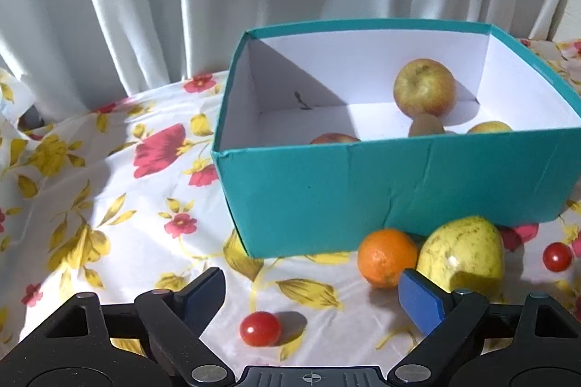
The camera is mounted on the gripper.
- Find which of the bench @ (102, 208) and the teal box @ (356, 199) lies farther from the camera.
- the bench
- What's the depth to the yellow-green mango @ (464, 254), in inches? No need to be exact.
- It's roughly 8 in from the lens.
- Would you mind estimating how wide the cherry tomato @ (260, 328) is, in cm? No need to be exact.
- About 3 cm across.
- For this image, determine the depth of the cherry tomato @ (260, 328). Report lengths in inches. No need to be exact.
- The camera is 8 in from the cherry tomato @ (260, 328).
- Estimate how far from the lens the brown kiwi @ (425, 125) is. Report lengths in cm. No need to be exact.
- Its depth is about 31 cm.
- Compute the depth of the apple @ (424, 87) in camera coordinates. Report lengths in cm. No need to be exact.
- Maybe 33 cm.
